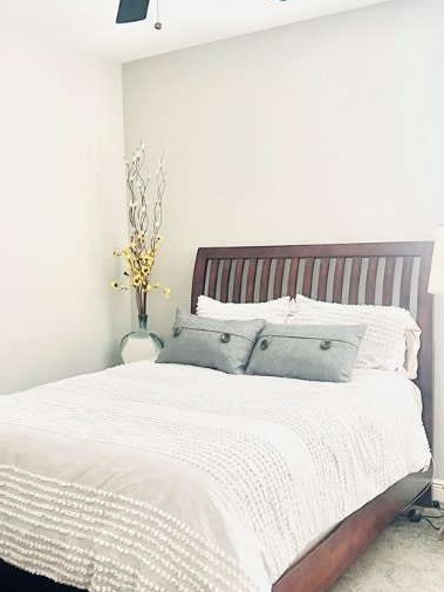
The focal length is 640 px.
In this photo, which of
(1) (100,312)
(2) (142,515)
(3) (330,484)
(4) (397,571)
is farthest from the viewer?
(1) (100,312)

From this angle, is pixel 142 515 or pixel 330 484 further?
pixel 330 484

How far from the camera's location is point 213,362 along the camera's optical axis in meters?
3.41

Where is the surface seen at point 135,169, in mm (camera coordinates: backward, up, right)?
(-4860, 948, -651)

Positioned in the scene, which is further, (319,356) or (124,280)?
(124,280)

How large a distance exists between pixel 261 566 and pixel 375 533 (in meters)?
1.19

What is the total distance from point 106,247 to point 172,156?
0.82 meters

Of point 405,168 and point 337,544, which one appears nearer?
point 337,544

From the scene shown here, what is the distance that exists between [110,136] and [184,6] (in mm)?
1298

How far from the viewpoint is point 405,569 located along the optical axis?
2763mm

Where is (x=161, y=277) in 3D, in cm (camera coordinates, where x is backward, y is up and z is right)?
(-479, 14, -45)

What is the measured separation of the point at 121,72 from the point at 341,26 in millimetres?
1794

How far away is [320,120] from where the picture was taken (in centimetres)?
395

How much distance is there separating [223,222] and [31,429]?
2442 millimetres

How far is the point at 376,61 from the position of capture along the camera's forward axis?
3733 mm

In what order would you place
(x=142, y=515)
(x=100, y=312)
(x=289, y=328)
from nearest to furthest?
(x=142, y=515) < (x=289, y=328) < (x=100, y=312)

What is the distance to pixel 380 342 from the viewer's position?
332 cm

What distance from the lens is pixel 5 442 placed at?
2248 millimetres

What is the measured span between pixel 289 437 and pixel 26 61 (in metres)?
3.08

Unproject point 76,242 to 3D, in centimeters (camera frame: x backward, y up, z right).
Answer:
(-445, 37, -100)

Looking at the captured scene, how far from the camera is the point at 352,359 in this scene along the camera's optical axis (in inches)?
122

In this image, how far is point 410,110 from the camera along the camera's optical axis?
362 centimetres

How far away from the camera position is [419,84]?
3.59 meters
